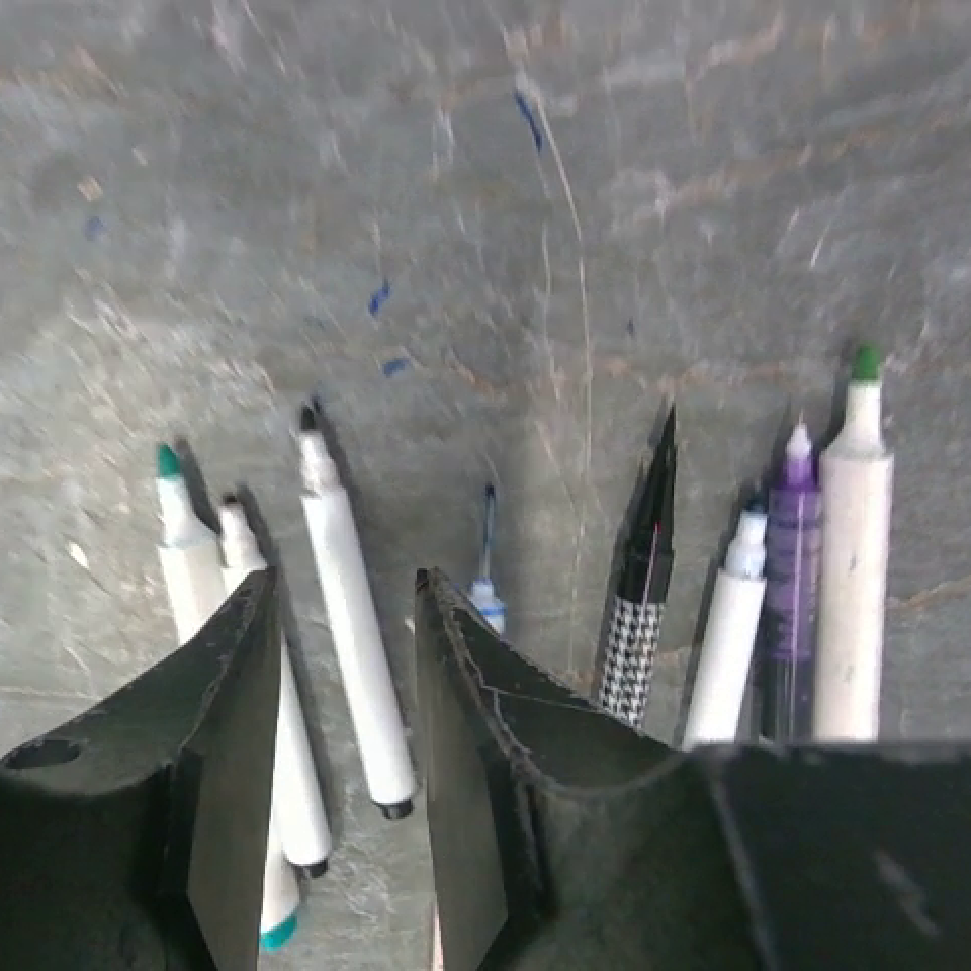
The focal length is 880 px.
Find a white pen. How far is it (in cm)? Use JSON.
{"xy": [365, 672], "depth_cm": 18.2}
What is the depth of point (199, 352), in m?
0.176
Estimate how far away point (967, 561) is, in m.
0.170
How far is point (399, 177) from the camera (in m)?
0.165
